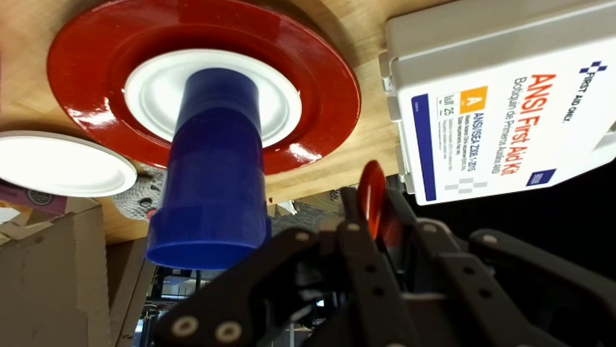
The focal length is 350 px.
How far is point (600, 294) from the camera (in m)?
0.094
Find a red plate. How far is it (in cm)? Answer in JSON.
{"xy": [129, 30], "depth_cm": 23.2}
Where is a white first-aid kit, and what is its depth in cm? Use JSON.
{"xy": [499, 65], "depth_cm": 20.8}
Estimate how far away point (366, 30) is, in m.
0.264
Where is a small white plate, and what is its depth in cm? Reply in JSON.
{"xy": [157, 80], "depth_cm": 28.3}
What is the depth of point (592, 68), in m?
0.209
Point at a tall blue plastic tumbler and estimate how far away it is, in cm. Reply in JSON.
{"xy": [208, 223], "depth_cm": 21.8}
